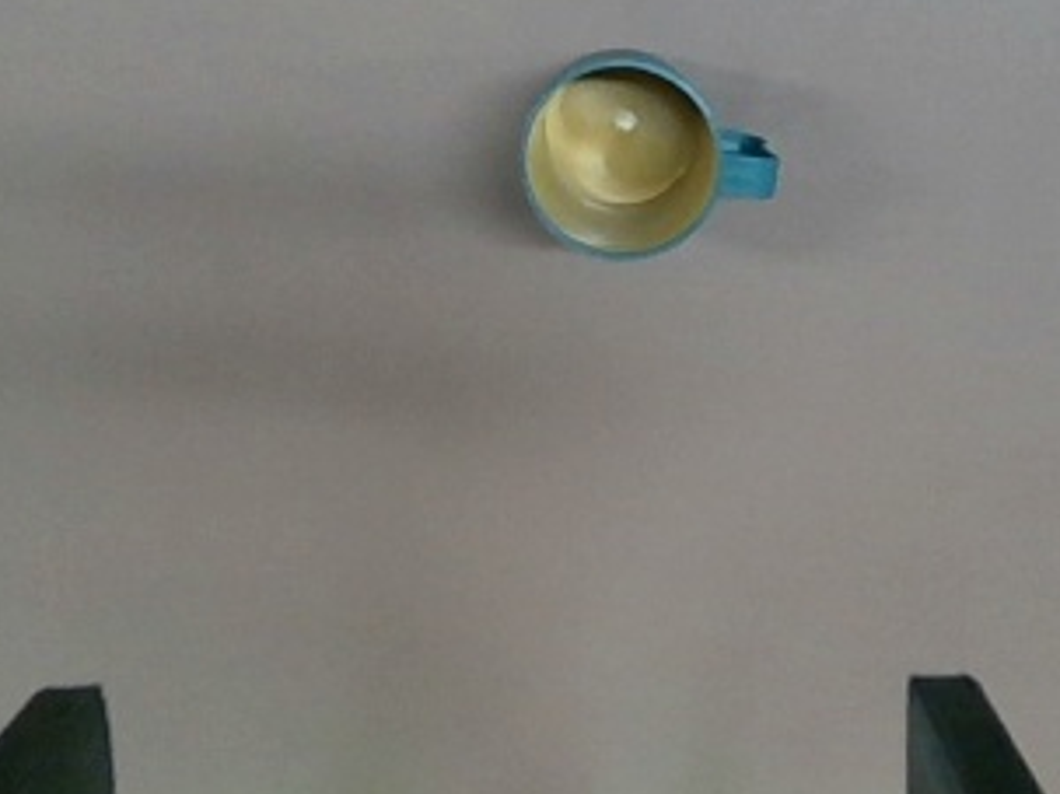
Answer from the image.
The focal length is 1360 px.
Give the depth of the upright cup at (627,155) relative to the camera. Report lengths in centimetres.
~63.5 cm
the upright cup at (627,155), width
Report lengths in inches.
~3.5 in
